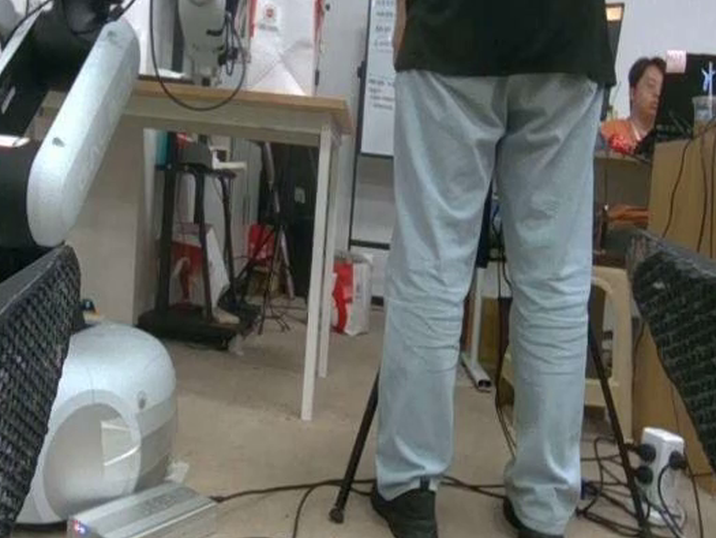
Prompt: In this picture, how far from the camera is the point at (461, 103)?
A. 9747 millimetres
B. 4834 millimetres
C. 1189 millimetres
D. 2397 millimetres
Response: C. 1189 millimetres

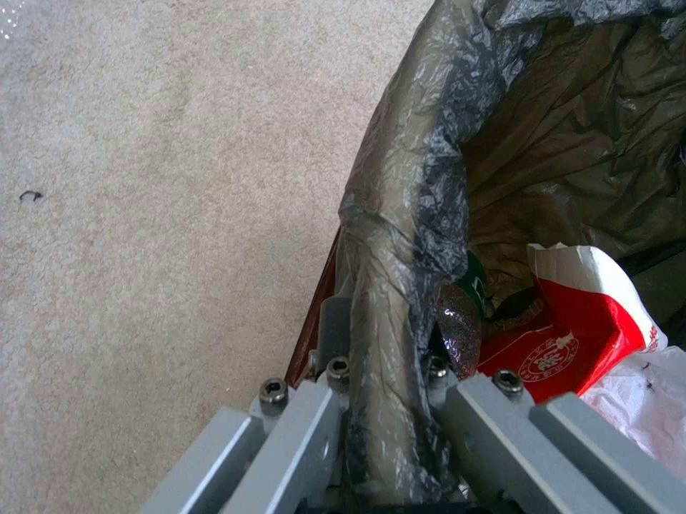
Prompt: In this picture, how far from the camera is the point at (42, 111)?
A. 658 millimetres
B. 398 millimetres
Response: B. 398 millimetres

